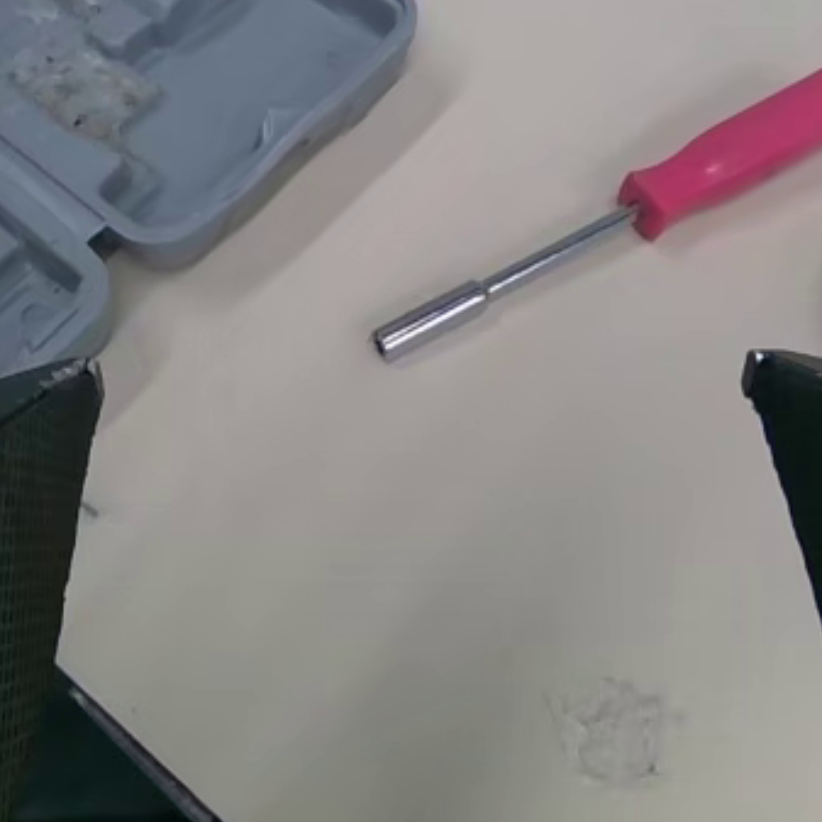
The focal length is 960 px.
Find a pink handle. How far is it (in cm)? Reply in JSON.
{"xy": [806, 115], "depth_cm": 30.3}
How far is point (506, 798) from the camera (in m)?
0.223
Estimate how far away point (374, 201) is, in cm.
30.4
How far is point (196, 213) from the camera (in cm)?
28.1
